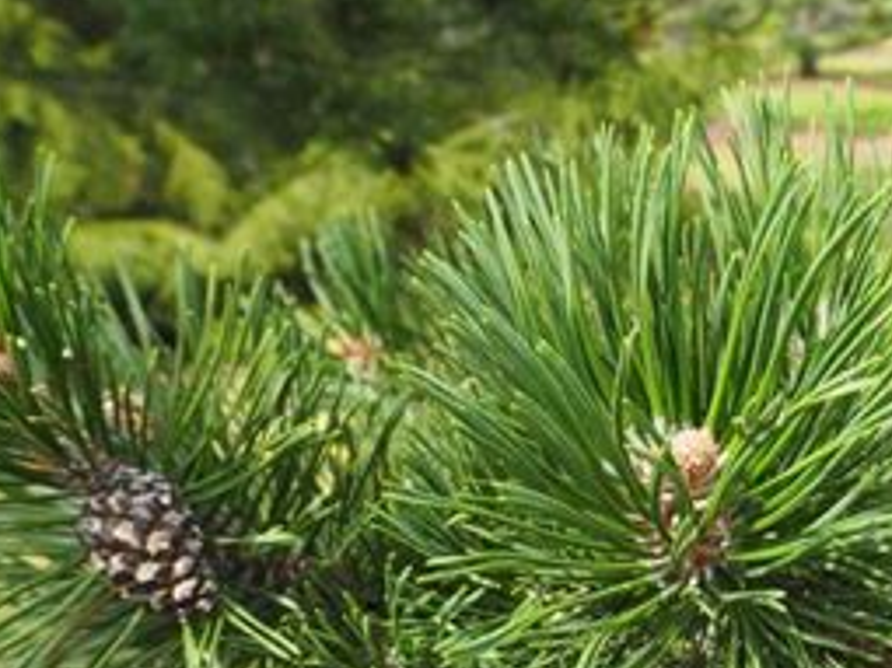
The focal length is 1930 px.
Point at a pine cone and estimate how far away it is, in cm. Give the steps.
Pixel: (148, 540)
Endpoints: (99, 470), (197, 613)
Size in pixels = sqrt((197 - 99)^2 + (613 - 470)^2) = 173 px
Actual size ≈ 4.2 cm
Distance = focal length * actual size / size in pixels = 1930 * 4.2 / 173 = 46.9 cm
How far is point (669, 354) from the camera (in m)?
0.426
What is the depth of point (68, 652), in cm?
50.4
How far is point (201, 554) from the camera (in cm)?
47.5
